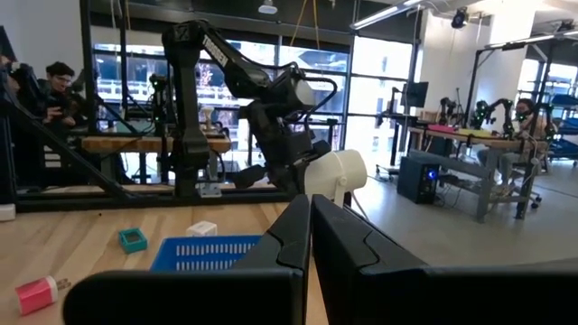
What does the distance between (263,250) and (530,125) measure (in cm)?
358.3

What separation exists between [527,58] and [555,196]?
1839mm

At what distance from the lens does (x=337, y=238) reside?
73mm

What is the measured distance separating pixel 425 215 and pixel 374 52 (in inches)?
105.85

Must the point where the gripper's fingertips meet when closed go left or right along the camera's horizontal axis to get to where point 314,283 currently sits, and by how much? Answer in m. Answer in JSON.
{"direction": "right", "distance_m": 0.031}

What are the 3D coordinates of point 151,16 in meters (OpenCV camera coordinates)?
(-1.644, -1.730, 3.538)

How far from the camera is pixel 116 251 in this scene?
492 mm

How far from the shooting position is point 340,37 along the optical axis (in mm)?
4364

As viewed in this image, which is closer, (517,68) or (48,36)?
(48,36)

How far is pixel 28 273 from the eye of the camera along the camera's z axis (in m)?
0.421

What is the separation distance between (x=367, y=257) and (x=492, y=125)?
3.951 meters

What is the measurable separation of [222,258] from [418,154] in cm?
340.3

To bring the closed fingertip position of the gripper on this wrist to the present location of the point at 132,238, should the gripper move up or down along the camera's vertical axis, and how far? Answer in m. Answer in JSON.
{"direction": "down", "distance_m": 0.124}

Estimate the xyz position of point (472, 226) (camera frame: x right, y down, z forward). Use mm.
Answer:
(1760, 631, 2773)

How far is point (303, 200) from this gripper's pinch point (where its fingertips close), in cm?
1.3

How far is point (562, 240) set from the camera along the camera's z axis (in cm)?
255.6

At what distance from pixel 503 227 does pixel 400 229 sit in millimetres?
1068

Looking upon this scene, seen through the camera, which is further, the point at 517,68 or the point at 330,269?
the point at 517,68

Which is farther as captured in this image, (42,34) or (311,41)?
(311,41)

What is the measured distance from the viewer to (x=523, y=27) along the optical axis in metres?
3.894

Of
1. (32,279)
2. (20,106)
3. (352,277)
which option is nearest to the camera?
(352,277)

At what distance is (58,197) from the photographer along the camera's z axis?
2.181ft

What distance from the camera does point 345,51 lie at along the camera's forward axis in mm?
4428

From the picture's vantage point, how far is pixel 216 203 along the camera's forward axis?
0.732m

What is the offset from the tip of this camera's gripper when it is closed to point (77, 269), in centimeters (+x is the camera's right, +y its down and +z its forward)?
(-32.6, 14.7, 32.9)

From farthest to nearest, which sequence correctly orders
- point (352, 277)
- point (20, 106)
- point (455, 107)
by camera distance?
1. point (455, 107)
2. point (20, 106)
3. point (352, 277)

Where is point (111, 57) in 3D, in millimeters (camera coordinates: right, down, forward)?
(-2038, -1187, 3391)
